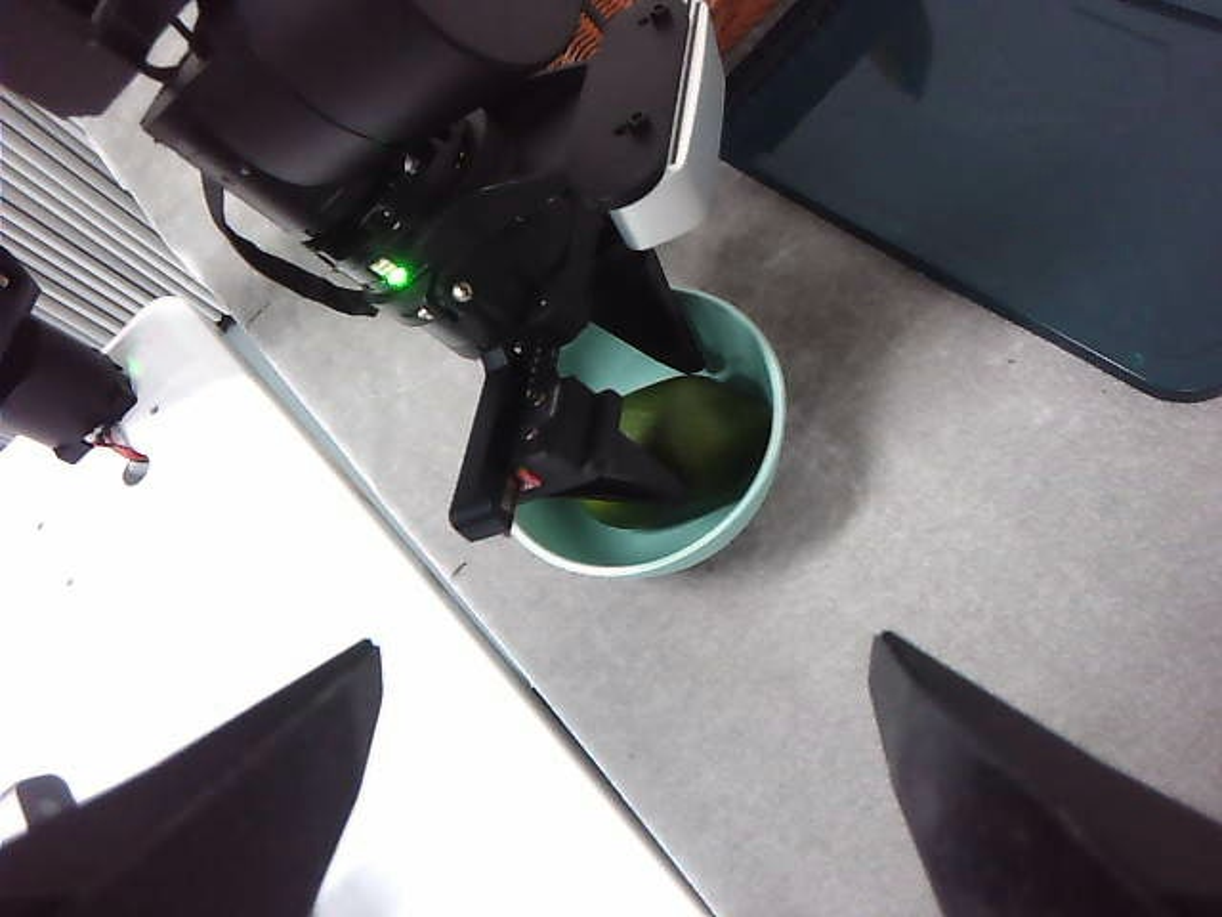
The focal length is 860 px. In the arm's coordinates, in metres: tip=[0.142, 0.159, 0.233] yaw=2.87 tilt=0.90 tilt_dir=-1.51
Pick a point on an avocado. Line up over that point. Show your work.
Avocado: at (688, 449)
Spot straight below the gripper: (857, 796)
Error right in the image ≈ -0.040 m
Error up in the image ≈ 0.115 m
Image right, in the arm's axes = (cos(yaw), sin(yaw)) = (cos(2.87), sin(2.87)) = (-0.963, 0.268)
Image up, in the arm's axes = (-sin(yaw), cos(yaw)) = (-0.268, -0.963)
Move = error right * image right + error up * image up = -0.040 * (-0.963, 0.268) + 0.115 * (-0.268, -0.963) = (0.008, -0.121) m
Goal = tip + move = (0.142, 0.159) + (0.008, -0.121) = (0.150, 0.038) m
Distance to move = sqrt(0.008^2 + (-0.121)^2) = 0.121 m
Already lined up (within 0.02 m)? 0.121 >= 0.02, so no
